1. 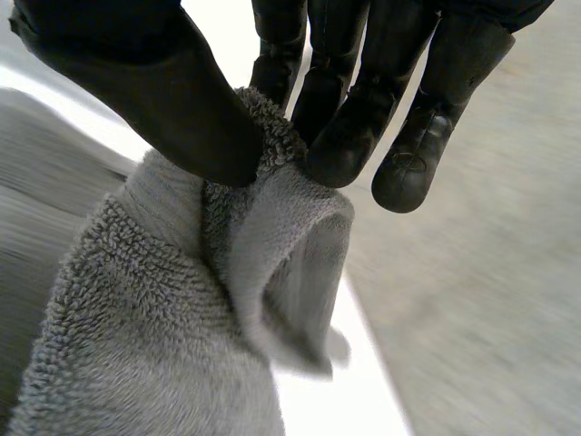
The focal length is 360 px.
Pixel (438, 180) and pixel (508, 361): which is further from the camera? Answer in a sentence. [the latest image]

The more distant is pixel (438, 180).

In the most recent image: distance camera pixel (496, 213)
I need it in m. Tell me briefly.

Roughly 0.544 m from the viewpoint.

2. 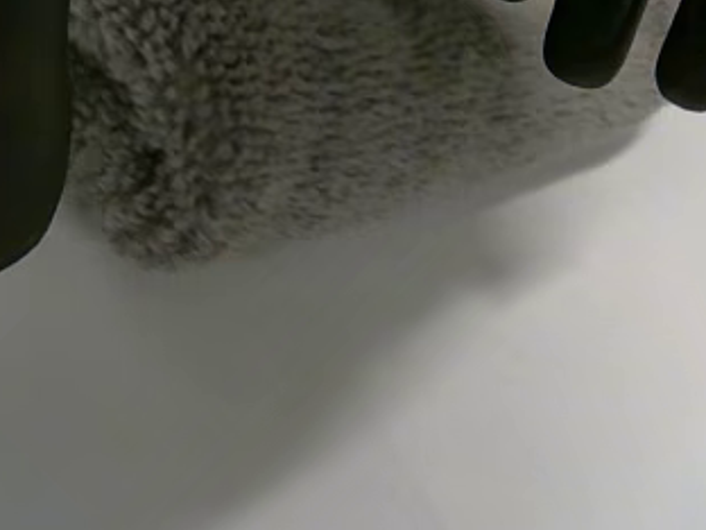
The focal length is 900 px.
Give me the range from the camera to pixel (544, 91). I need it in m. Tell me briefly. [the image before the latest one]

About 0.545 m.

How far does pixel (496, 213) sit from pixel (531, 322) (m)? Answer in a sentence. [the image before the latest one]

I get 0.161 m.

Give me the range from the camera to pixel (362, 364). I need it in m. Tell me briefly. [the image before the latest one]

Depth: 0.513 m.

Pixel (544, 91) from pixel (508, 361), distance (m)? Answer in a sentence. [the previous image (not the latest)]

My estimate is 0.408 m.

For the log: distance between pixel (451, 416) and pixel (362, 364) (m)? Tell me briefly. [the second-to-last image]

roughly 0.151 m

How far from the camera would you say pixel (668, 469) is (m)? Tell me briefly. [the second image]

Approximately 0.190 m.

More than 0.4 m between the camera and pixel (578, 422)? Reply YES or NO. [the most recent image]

NO.

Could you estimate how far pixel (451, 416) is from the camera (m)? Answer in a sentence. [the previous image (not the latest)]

It's roughly 0.514 m from the lens.

